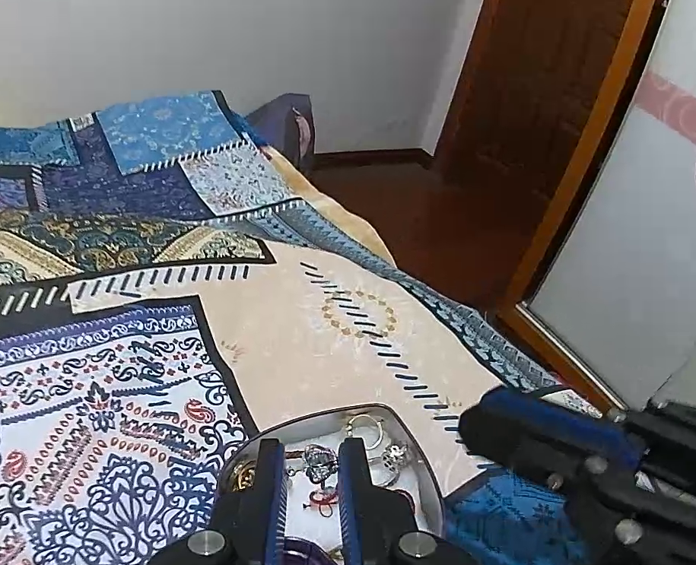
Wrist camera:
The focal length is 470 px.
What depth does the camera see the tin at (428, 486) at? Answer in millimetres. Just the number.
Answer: 195
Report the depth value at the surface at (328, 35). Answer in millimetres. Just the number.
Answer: 1561
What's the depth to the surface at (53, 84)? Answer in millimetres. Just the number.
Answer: 1065
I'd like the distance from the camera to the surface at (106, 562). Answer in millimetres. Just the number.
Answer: 157
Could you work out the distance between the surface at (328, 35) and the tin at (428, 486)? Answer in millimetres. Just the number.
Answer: 1701
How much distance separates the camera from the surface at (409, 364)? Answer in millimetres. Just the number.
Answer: 302
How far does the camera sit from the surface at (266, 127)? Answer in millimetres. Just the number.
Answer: 1431
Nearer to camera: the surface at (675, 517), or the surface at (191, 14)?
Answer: surface at (675, 517)
